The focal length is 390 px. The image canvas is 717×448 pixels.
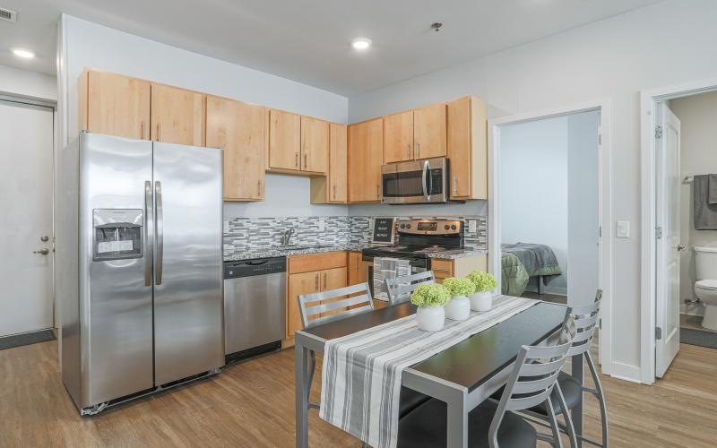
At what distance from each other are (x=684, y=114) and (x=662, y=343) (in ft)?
10.3

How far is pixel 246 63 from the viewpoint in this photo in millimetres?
3922

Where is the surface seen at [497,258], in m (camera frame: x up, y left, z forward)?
(-0.33, -1.34, 3.74)

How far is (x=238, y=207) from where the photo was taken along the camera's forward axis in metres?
3.94

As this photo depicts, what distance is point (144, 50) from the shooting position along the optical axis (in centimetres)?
333

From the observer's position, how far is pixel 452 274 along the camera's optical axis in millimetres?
3330

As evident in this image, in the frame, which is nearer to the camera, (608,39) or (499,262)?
(608,39)

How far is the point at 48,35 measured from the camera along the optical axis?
3207 mm

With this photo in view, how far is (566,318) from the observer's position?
4.87ft

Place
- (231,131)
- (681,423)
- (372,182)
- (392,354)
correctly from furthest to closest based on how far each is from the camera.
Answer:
(372,182) > (231,131) > (681,423) > (392,354)

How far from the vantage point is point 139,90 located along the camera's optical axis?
9.87 feet

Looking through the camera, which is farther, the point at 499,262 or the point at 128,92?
the point at 499,262

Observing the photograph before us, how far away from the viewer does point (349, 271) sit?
419 centimetres

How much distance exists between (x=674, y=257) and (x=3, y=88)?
20.9ft

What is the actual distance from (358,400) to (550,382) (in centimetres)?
66

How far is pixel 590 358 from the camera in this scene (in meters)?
1.84

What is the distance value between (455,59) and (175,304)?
10.9 feet

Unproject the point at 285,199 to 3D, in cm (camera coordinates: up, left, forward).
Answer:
(28, 82, 440)

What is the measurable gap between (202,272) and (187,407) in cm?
91

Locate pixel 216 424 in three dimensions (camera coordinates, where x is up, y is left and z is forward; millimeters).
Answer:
(-1210, 858, 2361)

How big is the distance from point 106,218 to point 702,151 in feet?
19.6

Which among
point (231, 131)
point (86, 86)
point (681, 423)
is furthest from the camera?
point (231, 131)

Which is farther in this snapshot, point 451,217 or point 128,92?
point 451,217
